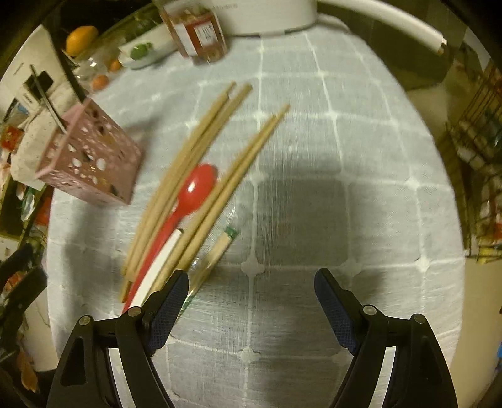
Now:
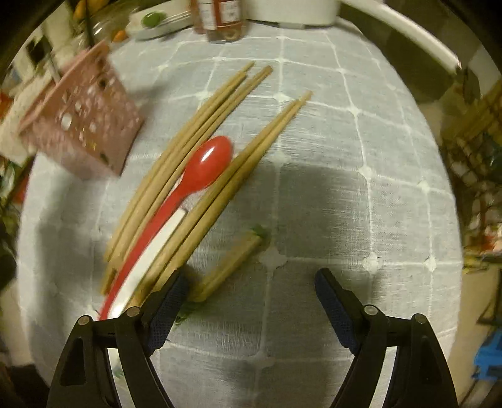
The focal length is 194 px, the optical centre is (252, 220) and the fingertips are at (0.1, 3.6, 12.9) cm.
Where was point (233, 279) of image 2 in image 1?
[221, 285]
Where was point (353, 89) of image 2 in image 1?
[333, 93]
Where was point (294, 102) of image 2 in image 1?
[271, 118]
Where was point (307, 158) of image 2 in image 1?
[283, 172]
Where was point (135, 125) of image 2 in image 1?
[137, 158]
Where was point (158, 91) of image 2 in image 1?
[153, 123]
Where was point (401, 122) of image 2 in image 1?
[386, 118]
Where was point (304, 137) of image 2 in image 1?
[281, 152]
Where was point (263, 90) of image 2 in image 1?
[244, 110]
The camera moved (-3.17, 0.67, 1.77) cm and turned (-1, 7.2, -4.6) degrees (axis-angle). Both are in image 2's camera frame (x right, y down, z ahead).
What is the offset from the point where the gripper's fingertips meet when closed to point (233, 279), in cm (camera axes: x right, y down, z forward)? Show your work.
Match in image 1: (221, 285)
Lens distortion: small
Without the rotation = (221, 285) rotated by (1, -7.2, 4.6) degrees = (190, 279)
Disparity in x = 190 - 233 = -43 px
Pixels from centre = 190 - 252 = -62 px
Depth = (focal length · move right - pixels from centre · move ahead) / disparity = (194 · (-3.17) - (-62) · 1.77) / (-43) = (-614.98 - (-109.74)) / (-43) = -505.24 / (-43) = 11.7 cm
Right of the camera ≈ -1.2 cm
Down from the camera ≈ 3.7 cm
Offset = (right, down, depth) - fingertips = (-1.2, 3.7, 11.7) - (0.1, 3.6, 12.9) = (-1.3, 0.1, -1.2) cm
Between the fingers? yes
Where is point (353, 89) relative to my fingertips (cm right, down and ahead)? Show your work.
Match in image 1: (333, 93)
Lens distortion: too large to triangulate
Depth by eye ≈ 15.2 cm
Right of the camera ≈ 10.9 cm
Down from the camera ≈ -14.1 cm
Offset = (right, down, depth) - fingertips = (10.9, -14.1, 15.2) - (0.1, 3.6, 12.9) = (10.8, -17.7, 2.3) cm
Between the fingers? no
